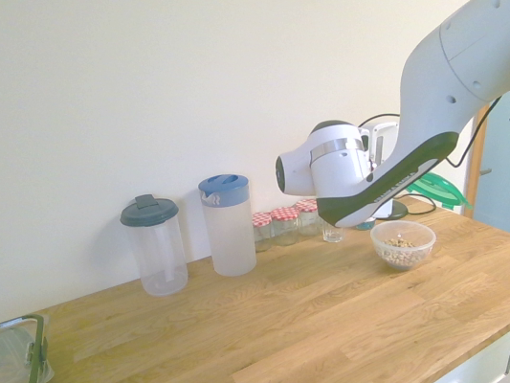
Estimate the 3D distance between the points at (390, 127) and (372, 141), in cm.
5.3
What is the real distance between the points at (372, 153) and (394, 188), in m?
0.217
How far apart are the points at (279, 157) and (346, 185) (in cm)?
15.9
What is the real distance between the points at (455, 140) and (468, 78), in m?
0.081
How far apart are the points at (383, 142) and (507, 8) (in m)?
0.387
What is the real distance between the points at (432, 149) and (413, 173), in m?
0.048
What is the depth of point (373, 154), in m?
0.748
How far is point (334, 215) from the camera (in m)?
0.596
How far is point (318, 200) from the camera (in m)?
0.623
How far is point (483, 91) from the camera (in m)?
0.419
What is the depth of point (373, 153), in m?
0.747
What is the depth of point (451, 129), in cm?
46.0
